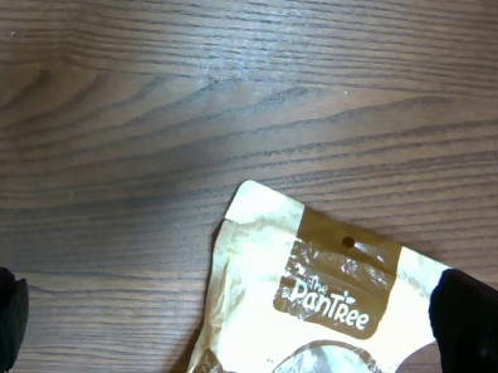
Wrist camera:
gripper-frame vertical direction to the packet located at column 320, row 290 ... down
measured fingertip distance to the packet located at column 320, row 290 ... 6.6 inches
